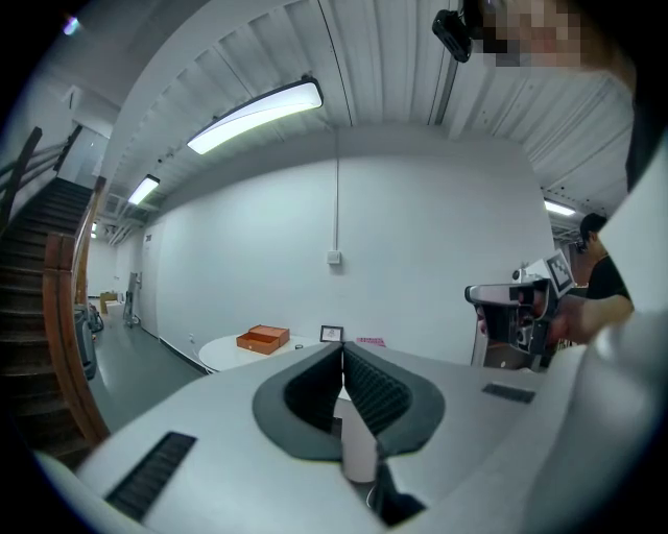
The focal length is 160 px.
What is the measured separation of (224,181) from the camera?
59.82 inches

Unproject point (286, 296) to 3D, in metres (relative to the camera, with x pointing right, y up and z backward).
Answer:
(-0.380, -0.235, -1.169)

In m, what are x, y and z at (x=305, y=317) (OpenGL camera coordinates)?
(-0.226, -0.379, -1.117)

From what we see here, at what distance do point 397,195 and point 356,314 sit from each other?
0.899 meters

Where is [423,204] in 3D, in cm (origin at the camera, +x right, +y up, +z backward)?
(62.3, 44.0, -100.4)

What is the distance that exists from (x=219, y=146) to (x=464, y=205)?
2.474m

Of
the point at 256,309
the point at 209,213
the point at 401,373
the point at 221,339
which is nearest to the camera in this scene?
the point at 401,373

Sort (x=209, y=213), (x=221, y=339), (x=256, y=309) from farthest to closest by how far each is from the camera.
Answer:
(x=209, y=213) → (x=256, y=309) → (x=221, y=339)

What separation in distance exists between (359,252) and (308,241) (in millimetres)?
395

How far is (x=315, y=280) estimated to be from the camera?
3.701 ft

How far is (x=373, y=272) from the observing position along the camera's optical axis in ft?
3.416

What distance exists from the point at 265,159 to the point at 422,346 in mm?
2181

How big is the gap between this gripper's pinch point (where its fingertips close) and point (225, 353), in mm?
967

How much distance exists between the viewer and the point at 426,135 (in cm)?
103.4

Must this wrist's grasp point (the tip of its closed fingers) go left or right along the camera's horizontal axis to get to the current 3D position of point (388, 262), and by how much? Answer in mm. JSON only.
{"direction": "right", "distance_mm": 345}

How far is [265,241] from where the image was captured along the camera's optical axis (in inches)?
49.86

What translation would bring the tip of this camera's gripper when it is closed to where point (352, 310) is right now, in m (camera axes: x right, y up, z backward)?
(0.102, -0.247, -0.937)

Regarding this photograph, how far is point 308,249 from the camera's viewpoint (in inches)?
45.84

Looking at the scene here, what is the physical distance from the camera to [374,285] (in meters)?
1.032

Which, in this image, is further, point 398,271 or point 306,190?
point 306,190

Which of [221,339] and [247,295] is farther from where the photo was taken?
[247,295]

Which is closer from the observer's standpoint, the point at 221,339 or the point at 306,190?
the point at 221,339

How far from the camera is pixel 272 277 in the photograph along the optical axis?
3.984ft

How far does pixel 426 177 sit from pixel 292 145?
4.216 ft

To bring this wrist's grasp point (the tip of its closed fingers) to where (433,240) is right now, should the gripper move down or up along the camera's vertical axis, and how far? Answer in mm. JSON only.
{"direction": "up", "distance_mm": 230}

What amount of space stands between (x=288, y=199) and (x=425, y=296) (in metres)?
1.293

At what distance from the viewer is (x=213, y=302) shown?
136.5 cm
